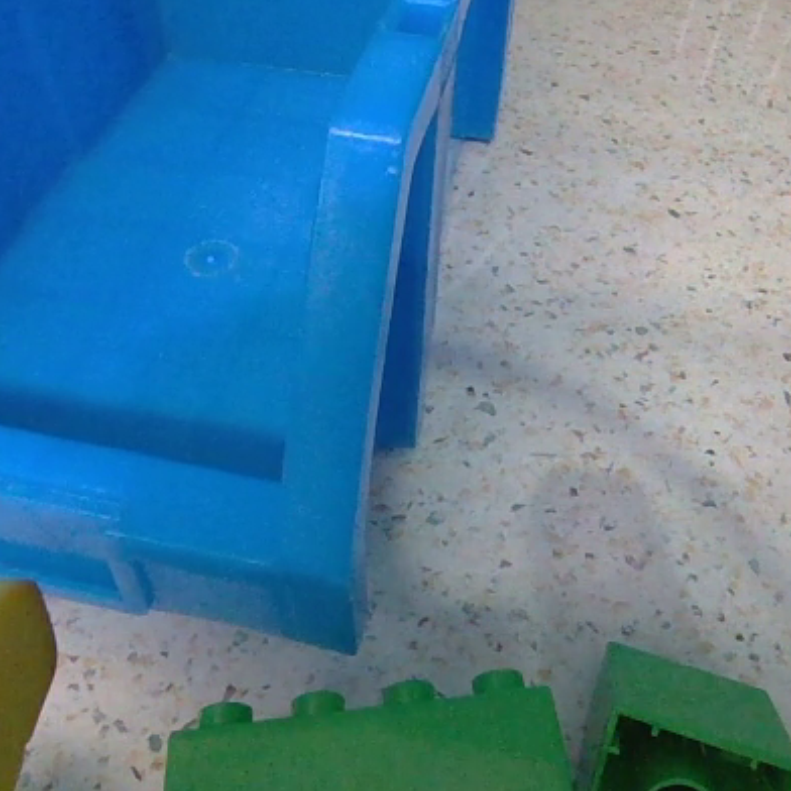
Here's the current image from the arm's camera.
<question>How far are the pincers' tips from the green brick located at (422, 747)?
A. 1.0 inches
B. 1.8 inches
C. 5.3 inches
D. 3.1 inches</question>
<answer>B</answer>
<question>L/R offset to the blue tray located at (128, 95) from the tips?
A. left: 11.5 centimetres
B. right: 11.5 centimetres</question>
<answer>A</answer>
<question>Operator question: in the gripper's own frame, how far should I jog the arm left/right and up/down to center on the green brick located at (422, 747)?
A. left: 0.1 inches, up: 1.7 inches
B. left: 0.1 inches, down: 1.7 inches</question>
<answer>B</answer>
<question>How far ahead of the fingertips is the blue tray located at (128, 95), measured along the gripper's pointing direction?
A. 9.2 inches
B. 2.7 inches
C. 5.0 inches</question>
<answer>A</answer>
